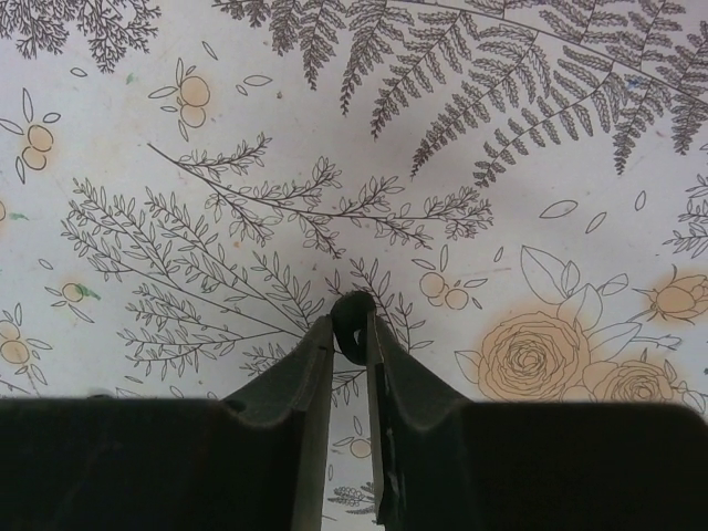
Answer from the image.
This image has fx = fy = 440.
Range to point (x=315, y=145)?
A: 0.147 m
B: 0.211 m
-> A
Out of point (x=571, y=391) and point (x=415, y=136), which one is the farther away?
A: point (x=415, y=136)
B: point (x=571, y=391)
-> B
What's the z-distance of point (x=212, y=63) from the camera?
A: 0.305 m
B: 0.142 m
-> B
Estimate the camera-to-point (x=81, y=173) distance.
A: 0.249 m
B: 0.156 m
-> B
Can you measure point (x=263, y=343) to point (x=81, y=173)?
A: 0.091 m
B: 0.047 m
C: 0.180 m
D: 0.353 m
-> A
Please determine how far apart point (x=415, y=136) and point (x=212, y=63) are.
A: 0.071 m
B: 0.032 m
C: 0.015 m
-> A
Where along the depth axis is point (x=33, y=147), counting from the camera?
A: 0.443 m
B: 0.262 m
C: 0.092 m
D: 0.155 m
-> D
